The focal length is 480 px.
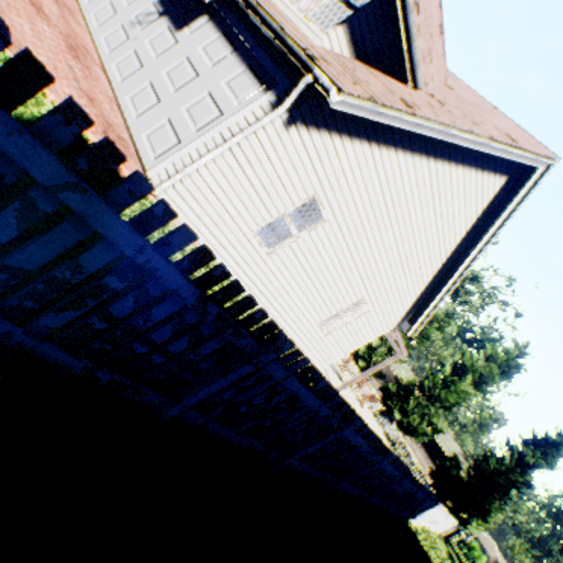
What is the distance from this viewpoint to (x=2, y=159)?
1675mm

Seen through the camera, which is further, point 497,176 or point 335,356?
point 335,356

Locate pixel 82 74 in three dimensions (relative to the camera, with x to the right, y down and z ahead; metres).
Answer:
(-3.74, -3.87, 8.74)

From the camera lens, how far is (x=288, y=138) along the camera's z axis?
8513 mm

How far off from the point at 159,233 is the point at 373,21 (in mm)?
5919

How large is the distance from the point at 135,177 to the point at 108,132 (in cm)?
689

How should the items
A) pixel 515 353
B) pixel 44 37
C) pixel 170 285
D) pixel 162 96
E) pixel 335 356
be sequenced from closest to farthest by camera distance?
pixel 170 285, pixel 44 37, pixel 162 96, pixel 335 356, pixel 515 353

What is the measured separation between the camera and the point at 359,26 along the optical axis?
361 inches

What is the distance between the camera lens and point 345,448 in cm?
680

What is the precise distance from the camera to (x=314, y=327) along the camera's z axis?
46.8ft

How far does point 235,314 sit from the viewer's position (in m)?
3.09

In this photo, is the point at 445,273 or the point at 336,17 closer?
the point at 336,17

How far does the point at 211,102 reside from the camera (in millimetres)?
9065

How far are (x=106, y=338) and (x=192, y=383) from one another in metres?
1.01

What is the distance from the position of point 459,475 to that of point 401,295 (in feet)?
100

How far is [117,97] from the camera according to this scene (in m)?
10.8

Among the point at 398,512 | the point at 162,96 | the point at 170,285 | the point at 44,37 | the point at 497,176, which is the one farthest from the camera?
the point at 398,512

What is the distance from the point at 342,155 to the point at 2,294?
7.77 m

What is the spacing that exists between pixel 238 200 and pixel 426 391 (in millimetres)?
36427

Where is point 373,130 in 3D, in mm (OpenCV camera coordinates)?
(1692, -2826, 9257)

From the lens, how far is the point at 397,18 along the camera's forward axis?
353 inches

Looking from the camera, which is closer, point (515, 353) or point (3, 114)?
point (3, 114)

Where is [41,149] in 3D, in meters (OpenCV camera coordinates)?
(-0.86, -0.48, 1.67)
